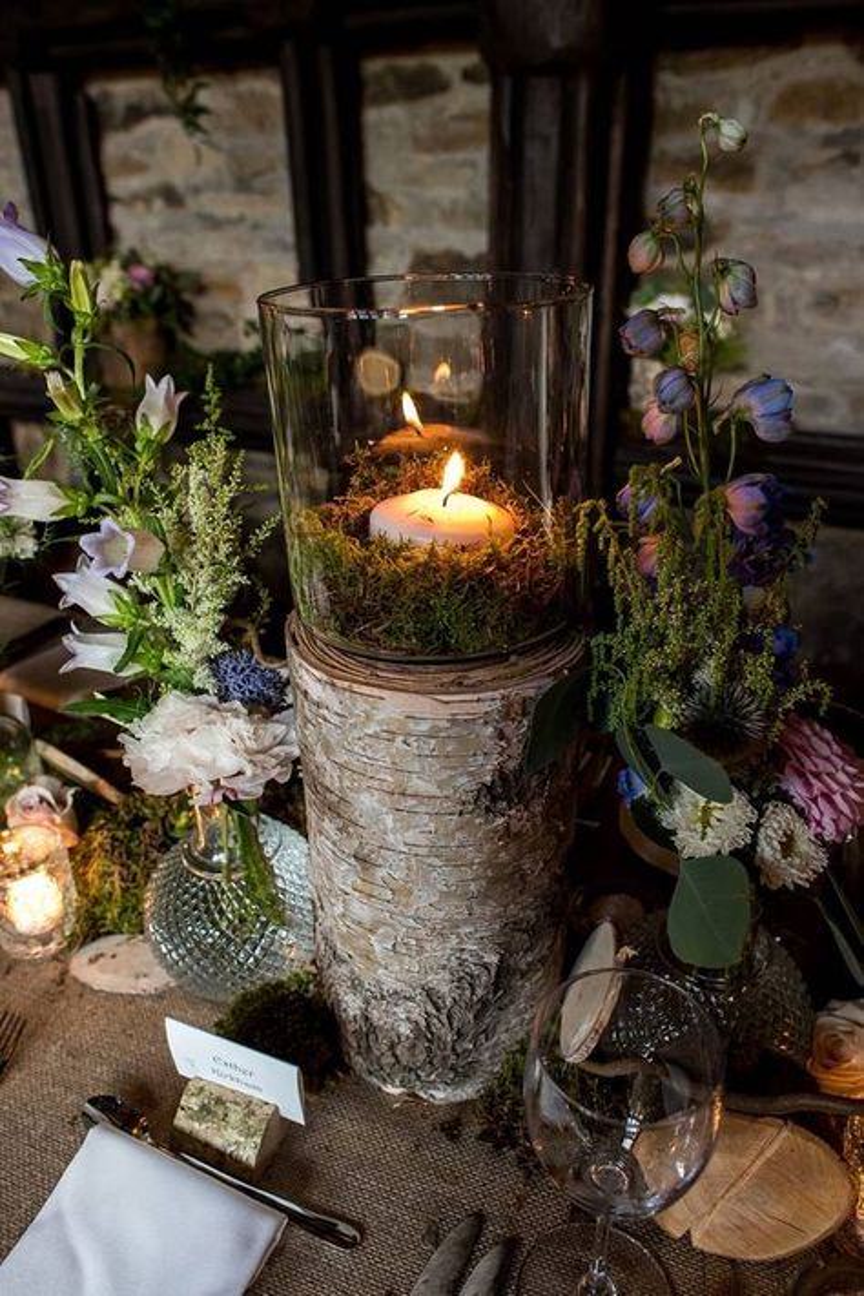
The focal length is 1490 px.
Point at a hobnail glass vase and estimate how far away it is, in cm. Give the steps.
Position in the image: (226, 908)
Edges: (205, 997), (256, 817)
Span in the image = √((256 - 205)² + (997 - 817)²) = 187 px
Real span ≈ 10.8 cm
Distance from the camera = focal length × real span / span in the image = 1490 × 10.8 / 187 = 86.1 cm
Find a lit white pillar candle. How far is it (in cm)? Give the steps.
Position in the image: (442, 514)
Edges: (372, 514), (511, 516)
Span in the image = √((511 - 372)² + (516 - 514)²) = 139 px
Real span ≈ 6.7 cm
Distance from the camera = focal length × real span / span in the image = 1490 × 6.7 / 139 = 71.8 cm
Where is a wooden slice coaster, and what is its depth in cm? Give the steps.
Position in the image: (762, 1193)
Edges: (658, 1216), (848, 1174)
Span in the image = √((848 - 658)² + (1216 - 1174)²) = 195 px
Real span ≈ 9.1 cm
Distance from the camera = focal length × real span / span in the image = 1490 × 9.1 / 195 = 69.5 cm
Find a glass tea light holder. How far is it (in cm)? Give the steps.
Position in the image: (431, 456)
Edges: (423, 277), (438, 657)
Span in the image = √((438 - 423)² + (657 - 277)²) = 380 px
Real span ≈ 18.8 cm
Distance from the camera = focal length × real span / span in the image = 1490 × 18.8 / 380 = 73.7 cm
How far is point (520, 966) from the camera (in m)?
0.788
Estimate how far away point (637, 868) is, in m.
0.919
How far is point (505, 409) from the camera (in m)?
0.759
